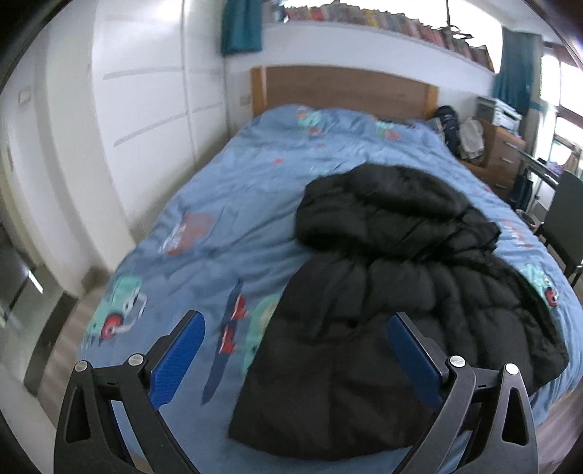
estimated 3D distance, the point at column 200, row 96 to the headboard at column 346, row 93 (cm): 113
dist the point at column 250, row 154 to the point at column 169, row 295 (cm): 76
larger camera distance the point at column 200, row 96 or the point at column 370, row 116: point at column 370, row 116
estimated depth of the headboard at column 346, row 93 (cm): 146
